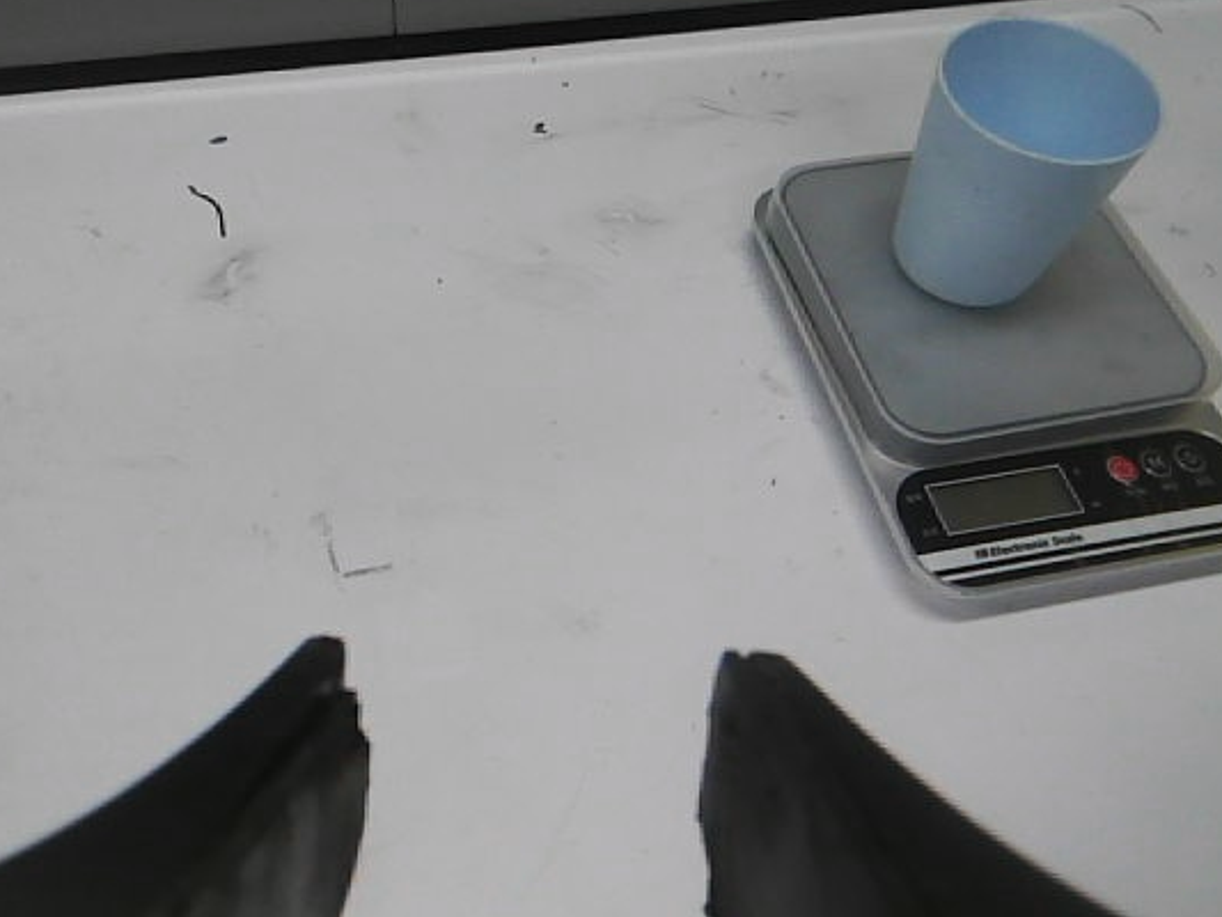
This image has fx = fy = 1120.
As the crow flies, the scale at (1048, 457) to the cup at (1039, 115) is 5in.
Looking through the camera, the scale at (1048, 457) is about 16in away.
